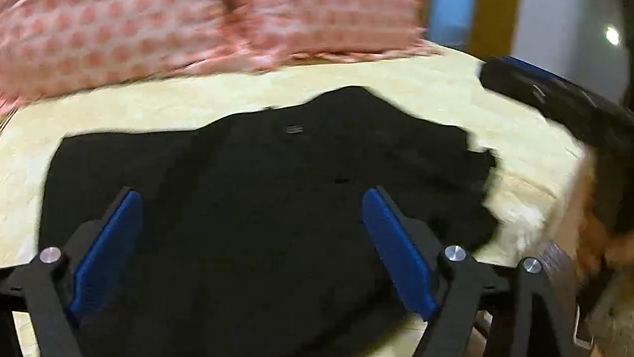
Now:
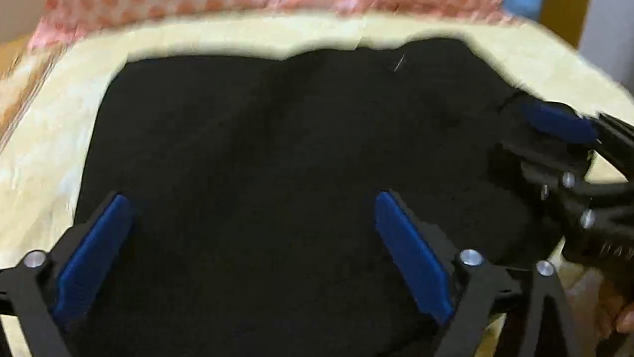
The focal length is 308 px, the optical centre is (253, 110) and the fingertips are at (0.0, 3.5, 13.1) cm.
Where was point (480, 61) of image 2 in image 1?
[384, 104]
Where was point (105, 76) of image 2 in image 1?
[46, 147]
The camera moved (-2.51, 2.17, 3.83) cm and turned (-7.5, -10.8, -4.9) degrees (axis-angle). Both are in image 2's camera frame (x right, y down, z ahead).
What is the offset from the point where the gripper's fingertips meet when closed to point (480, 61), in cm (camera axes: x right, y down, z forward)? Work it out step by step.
Same point in image 1: (384, 104)
Lens distortion: too large to triangulate
Depth ≈ 21.1 cm
Right of the camera ≈ 19.6 cm
Down from the camera ≈ -4.2 cm
Offset = (right, down, depth) - fingertips = (19.6, -4.2, 21.1) - (0.0, 3.5, 13.1) = (19.6, -7.7, 8.0) cm
If I closed now, would that point be between the fingertips? no
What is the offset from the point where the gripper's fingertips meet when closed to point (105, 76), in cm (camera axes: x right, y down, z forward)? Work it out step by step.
Same point in image 1: (46, 147)
Lens distortion: too large to triangulate
Depth ≈ 29.7 cm
Right of the camera ≈ -15.7 cm
Down from the camera ≈ -3.6 cm
Offset = (right, down, depth) - fingertips = (-15.7, -3.6, 29.7) - (0.0, 3.5, 13.1) = (-15.7, -7.1, 16.6) cm
If I closed now, would that point be between the fingertips? no
